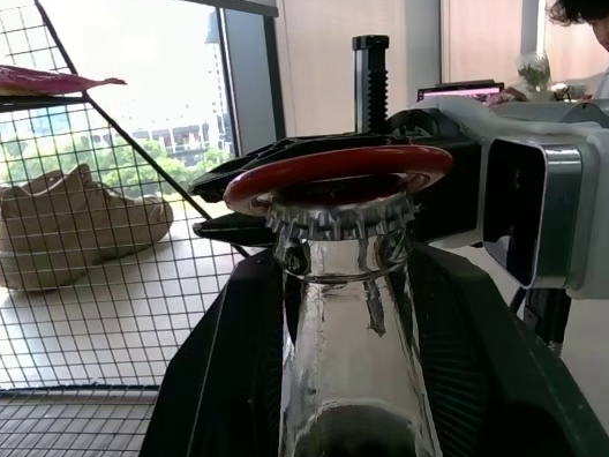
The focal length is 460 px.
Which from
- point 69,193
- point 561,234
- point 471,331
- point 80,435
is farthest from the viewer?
point 69,193

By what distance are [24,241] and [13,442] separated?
28.2 centimetres

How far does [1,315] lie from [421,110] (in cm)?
48.3

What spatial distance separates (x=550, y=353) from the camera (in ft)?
0.23

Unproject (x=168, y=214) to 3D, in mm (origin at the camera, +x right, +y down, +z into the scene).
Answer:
(-205, -22, 701)

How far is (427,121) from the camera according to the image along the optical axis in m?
0.17

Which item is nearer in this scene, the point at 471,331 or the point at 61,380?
the point at 471,331

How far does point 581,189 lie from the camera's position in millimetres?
103

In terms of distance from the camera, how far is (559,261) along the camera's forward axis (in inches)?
4.23

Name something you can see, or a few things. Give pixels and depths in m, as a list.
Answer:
- crimped cap (339, 219): 0.080 m

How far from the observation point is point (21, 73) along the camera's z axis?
0.21 m

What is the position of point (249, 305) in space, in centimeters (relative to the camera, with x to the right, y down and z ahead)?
(-0.9, 1.3, 8.0)

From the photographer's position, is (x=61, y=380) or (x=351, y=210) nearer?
(x=351, y=210)

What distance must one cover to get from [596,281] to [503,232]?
0.094 ft

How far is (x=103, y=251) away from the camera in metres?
0.59

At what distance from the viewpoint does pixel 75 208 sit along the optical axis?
544 mm

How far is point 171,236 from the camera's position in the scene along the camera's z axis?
688 millimetres

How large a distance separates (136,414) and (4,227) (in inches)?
12.54
